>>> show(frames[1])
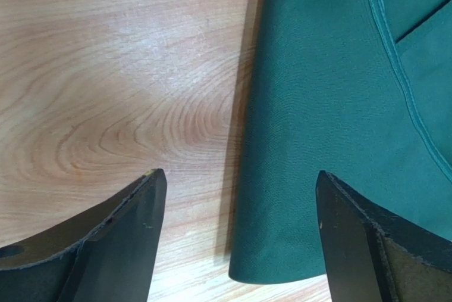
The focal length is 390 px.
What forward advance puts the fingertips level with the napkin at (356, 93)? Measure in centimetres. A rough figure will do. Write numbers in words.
seven centimetres
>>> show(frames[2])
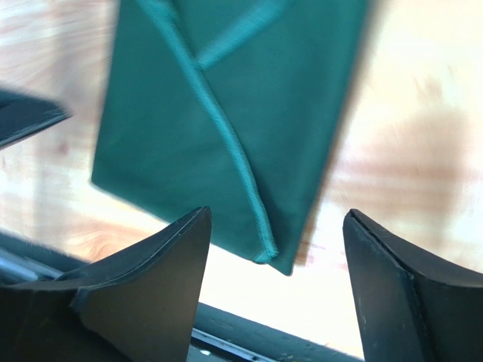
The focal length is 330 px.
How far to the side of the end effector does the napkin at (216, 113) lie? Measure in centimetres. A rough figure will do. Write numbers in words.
five centimetres to the left
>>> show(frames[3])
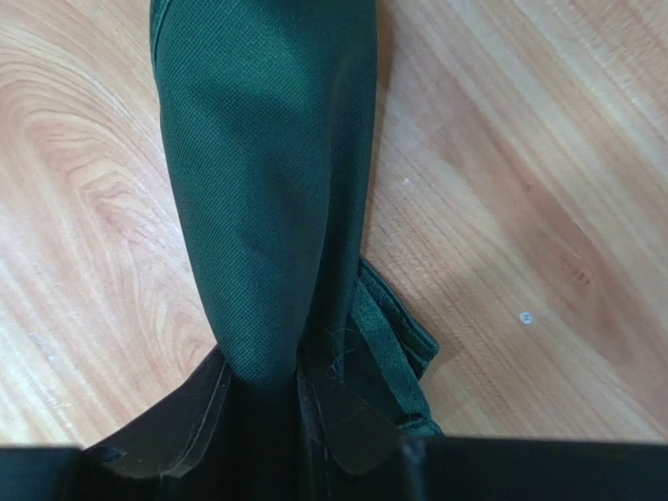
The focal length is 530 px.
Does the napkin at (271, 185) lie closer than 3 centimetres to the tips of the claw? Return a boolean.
false
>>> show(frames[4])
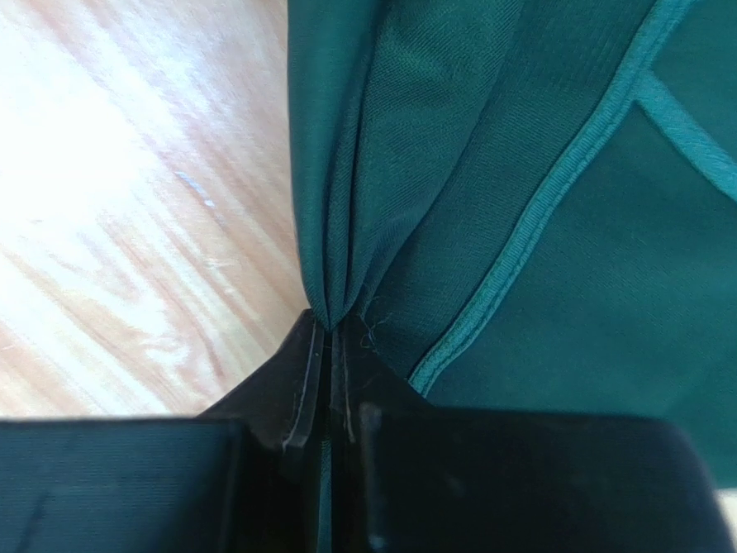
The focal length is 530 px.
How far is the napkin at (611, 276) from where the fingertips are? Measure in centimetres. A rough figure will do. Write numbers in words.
eight centimetres
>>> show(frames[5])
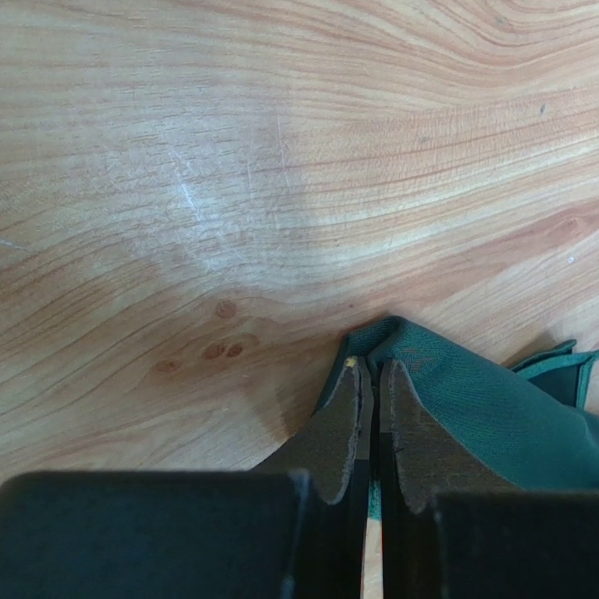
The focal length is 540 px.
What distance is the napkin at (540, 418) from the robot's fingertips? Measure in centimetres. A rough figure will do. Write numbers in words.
eight centimetres
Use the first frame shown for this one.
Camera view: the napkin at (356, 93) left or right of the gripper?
right
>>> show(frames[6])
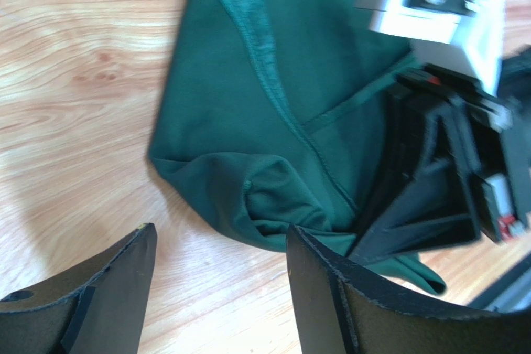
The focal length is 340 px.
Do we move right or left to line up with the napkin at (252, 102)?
right
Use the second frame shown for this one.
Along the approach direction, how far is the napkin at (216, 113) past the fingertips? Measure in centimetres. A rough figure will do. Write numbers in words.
twelve centimetres
